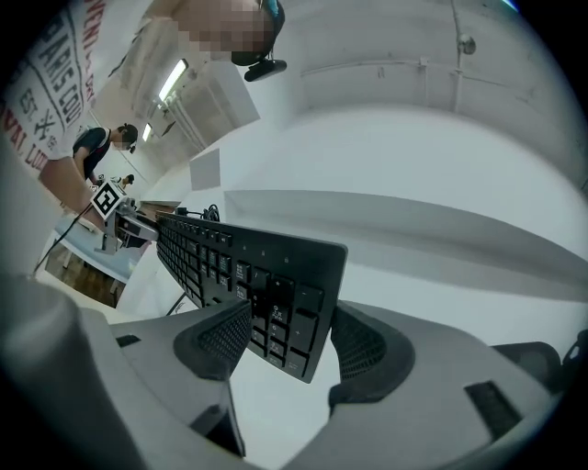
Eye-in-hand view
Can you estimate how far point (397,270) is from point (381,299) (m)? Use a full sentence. In the real scene, point (381,299) and point (397,270) are separated by 0.11 meters, point to point.
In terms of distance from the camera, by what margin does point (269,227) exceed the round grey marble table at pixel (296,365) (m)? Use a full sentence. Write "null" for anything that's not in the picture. null
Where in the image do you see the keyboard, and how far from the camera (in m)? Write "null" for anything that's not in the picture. (248,280), 0.10 meters
